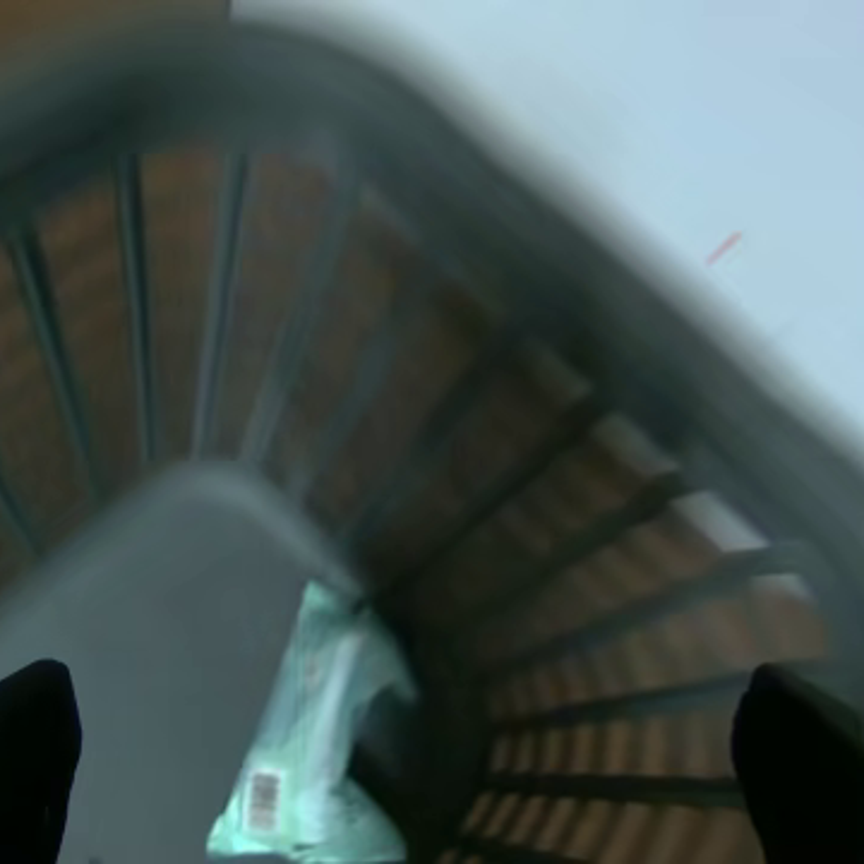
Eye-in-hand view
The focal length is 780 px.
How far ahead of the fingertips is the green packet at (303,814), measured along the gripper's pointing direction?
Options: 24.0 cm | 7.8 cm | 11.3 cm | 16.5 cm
16.5 cm
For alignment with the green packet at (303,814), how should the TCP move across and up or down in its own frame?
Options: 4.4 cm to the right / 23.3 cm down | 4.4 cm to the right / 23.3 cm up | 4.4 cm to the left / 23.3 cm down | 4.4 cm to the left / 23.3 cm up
4.4 cm to the left / 23.3 cm down
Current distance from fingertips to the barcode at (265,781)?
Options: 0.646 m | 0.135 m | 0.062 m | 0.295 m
0.295 m
